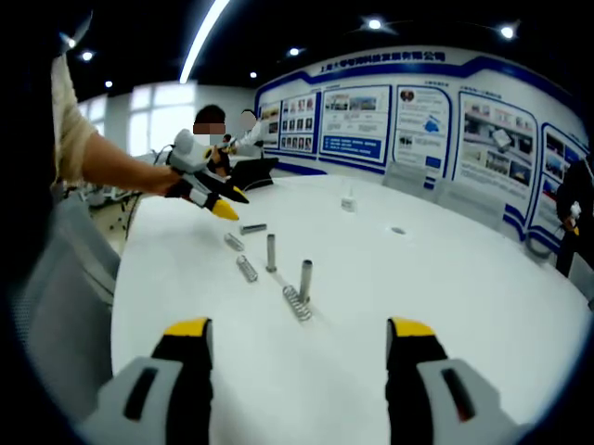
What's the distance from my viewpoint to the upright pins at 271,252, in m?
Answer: About 0.27 m
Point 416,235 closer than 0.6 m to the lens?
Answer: Yes
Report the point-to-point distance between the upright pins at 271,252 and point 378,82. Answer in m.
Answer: About 2.59 m
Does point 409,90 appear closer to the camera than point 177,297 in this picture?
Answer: No
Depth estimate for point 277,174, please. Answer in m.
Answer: About 3.97 m
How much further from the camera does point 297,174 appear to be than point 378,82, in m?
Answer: About 1.70 m
